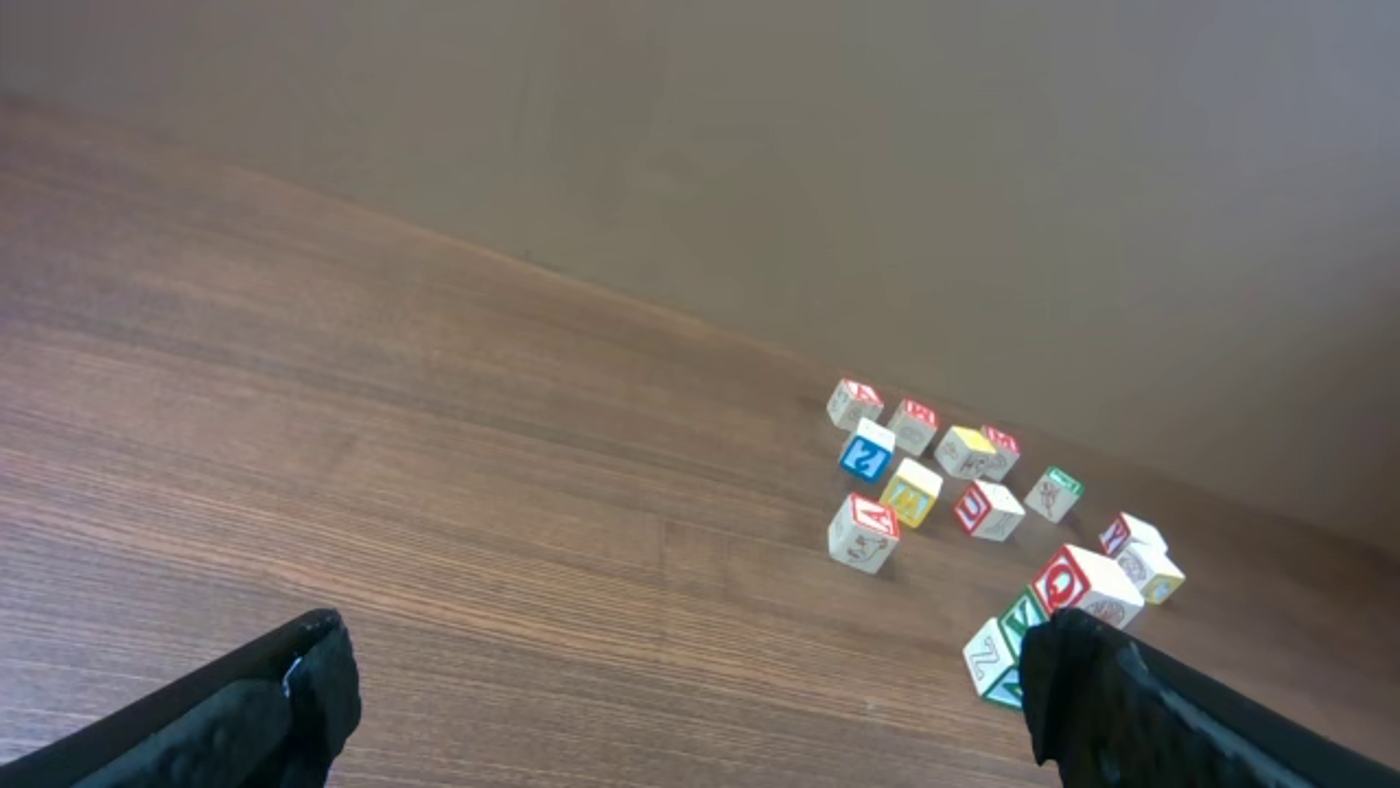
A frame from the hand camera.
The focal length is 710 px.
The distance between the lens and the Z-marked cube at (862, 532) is 0.407 m.
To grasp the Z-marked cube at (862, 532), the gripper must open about 0.037 m.
